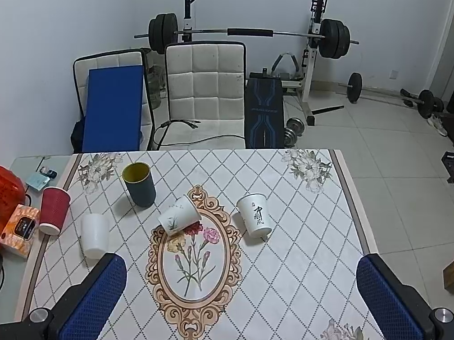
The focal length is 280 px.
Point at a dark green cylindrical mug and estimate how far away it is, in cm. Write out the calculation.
Pixel: (136, 176)
Edge pixels: (133, 163), (145, 208)
Size in the image = √((145 − 133)² + (208 − 163)²) = 47 px
Actual size ≈ 12.0 cm
Depth = focal length × actual size ÷ size in the image = 280 × 12.0 ÷ 47 = 71.5 cm
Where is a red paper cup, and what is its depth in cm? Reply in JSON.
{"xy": [56, 200], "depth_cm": 63.5}
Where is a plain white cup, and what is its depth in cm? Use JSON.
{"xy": [94, 232], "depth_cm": 57.6}
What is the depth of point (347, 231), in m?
0.672
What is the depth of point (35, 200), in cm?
70.2
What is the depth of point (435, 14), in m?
1.937
